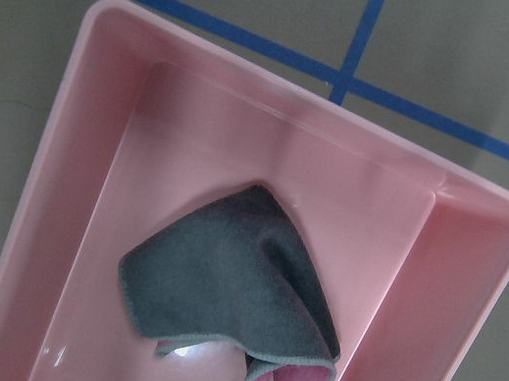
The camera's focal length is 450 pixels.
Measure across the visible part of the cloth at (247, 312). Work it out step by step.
Actual size ≈ 13.4 cm
Opposite edges: (156, 350), (319, 284)
Size in the image = √((319 - 156)² + (350 - 284)²) = 176 px
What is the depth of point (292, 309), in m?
0.296
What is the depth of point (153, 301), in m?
0.325
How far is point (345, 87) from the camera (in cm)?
31.3
